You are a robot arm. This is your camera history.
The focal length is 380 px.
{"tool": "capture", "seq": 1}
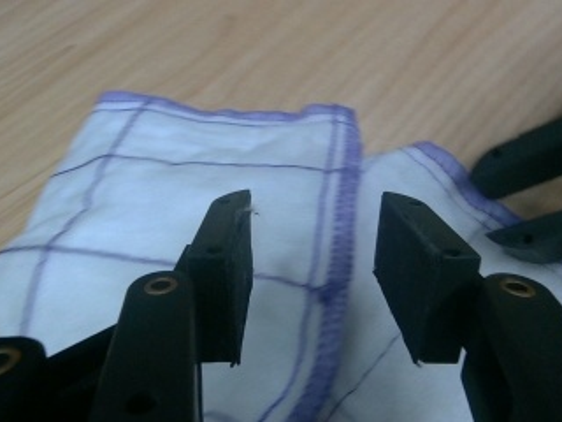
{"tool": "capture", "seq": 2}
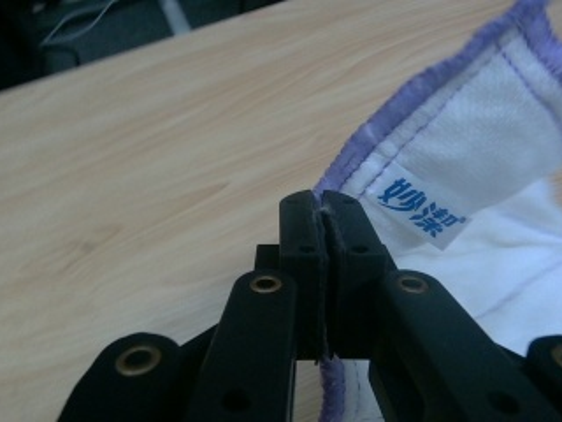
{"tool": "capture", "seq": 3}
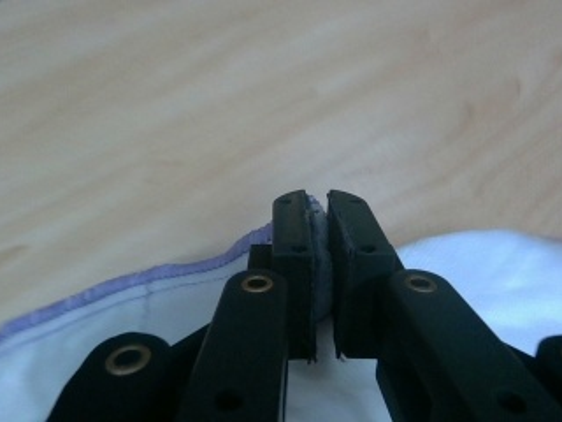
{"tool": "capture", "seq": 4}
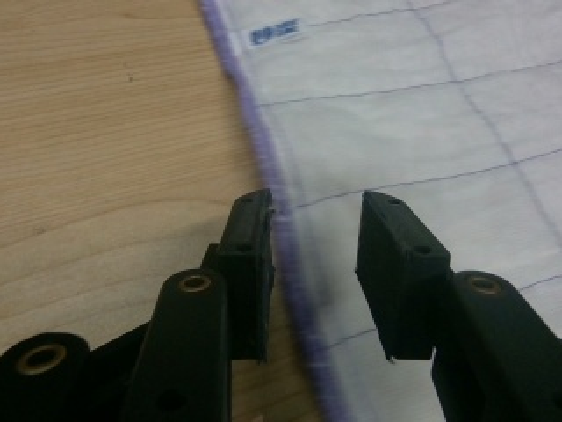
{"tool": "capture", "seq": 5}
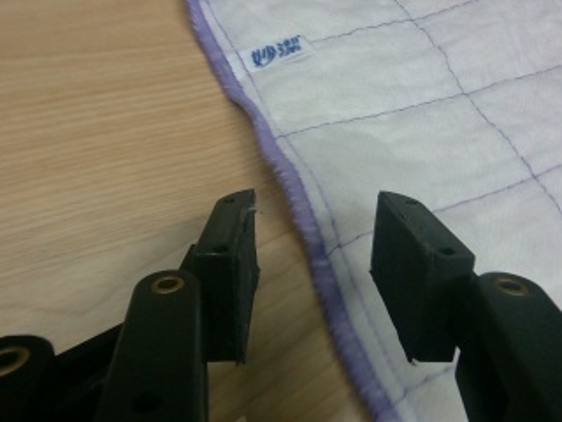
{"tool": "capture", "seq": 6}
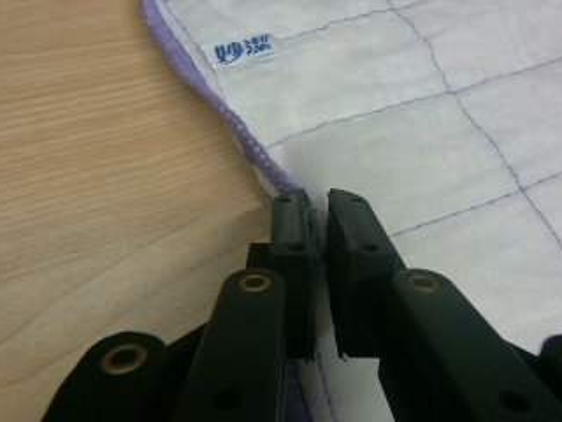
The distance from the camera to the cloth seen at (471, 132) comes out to 139 millimeters.
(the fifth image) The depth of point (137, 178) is 126 millimeters.
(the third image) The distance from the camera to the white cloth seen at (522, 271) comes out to 178 millimeters.
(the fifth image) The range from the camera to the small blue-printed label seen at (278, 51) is 163 millimeters.
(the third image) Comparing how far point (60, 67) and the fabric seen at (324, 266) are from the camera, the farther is point (60, 67).
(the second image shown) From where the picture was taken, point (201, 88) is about 315 millimeters away.
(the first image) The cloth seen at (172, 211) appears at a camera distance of 156 millimeters.
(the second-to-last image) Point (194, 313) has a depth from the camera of 63 millimeters.
